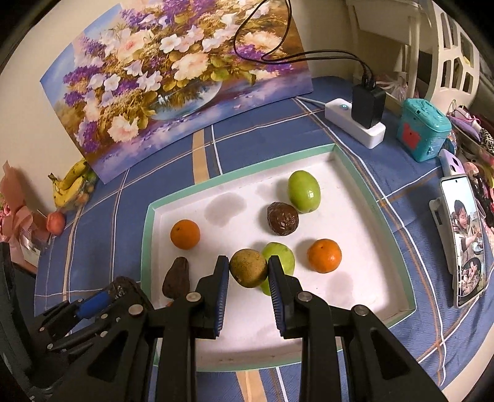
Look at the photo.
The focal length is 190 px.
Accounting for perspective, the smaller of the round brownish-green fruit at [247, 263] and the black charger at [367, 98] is the round brownish-green fruit.
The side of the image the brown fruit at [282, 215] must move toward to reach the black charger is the right.
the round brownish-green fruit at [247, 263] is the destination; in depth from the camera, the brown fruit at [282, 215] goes closer
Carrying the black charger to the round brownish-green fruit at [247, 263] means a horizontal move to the left in the frame.
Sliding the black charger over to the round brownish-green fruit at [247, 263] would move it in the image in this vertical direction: down.
